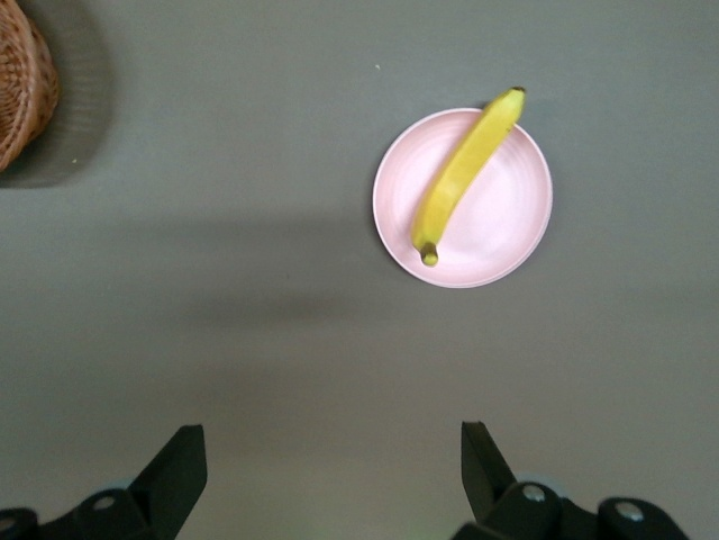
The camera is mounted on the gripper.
Is the distance from the camera to point <462, 156> greater than the distance to point <306, 217>? Answer yes or no.
No
What's the range from the camera to point <84, 42>?
Approx. 481 millimeters
Depth reading at point <67, 273>?
Approx. 545 millimeters
Tell me whether point <362, 42> is closer to the camera than point <293, 416>. Answer yes or no.
Yes
Straight-line distance, point <306, 217> to point <67, 273>?
Approx. 314 millimeters
does the camera sit more than 960 millimeters from point <600, 331>
Answer yes or no.
No
If you measured straight from point <462, 156> to point <600, 331> with a ruler, what would you get?
Approx. 289 millimeters
